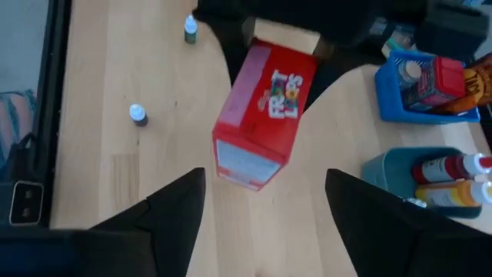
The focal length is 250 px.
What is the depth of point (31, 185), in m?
0.264
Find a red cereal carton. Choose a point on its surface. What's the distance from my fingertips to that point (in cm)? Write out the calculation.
Where the fingertips would meet: at (269, 179), depth ≈ 10.9 cm
Red cereal carton: at (255, 129), depth ≈ 13.1 cm
Forward = object depth - fingertip depth = 13.1 - 10.9 = 2.2 cm
Right of the fingertips ≈ -0.5 cm
Down from the fingertips ≈ -2.2 cm
Distance = √(forward² + right² + down²) = √(2.2² + (-0.5)² + (-2.2)²) = 3.2 cm
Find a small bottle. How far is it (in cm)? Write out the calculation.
Position in the image: (462, 193)
Edge pixels: (453, 182), (453, 206)
Span in the image = 206 - 182 = 24 px
Actual span ≈ 3.4 cm
Distance = focal length · actual span / span in the image = 250 · 3.4 / 24 = 35.4 cm
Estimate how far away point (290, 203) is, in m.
0.355
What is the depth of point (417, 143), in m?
0.434
